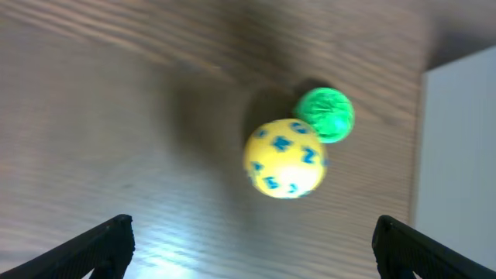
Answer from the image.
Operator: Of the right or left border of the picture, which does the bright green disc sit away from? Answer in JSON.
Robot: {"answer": "left"}
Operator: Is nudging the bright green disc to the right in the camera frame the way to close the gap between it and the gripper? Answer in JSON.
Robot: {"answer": "no"}
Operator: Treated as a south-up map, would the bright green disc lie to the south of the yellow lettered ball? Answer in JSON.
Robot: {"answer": "yes"}
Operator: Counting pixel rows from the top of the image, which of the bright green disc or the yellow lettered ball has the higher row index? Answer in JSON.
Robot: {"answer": "the yellow lettered ball"}
